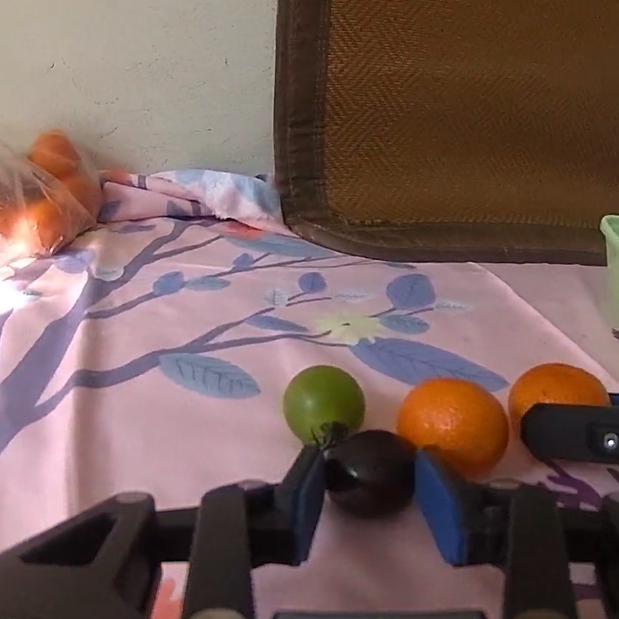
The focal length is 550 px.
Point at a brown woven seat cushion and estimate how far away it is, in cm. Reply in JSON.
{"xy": [485, 14], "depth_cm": 35.8}
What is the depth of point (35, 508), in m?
0.137
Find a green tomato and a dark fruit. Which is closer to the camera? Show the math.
Green tomato: pixel (322, 399), depth ~ 17.8 cm
Dark fruit: pixel (371, 465), depth ~ 14.7 cm
Compare the depths: 14.7 < 17.8
Answer: dark fruit
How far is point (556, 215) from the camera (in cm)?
45.4
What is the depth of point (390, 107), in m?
0.381
